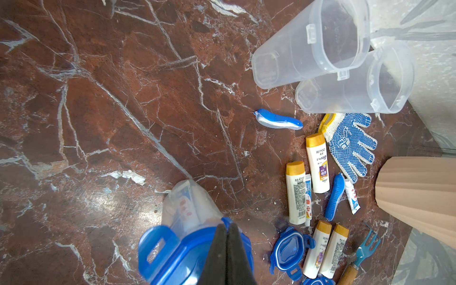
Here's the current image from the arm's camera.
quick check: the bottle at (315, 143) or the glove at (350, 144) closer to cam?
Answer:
the bottle
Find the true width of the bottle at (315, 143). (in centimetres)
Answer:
3.7 cm
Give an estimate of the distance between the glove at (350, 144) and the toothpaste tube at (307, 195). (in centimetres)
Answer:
16.6 cm
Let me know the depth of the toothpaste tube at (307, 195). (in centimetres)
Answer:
34.7 cm
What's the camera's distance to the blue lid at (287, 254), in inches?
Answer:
14.1 in
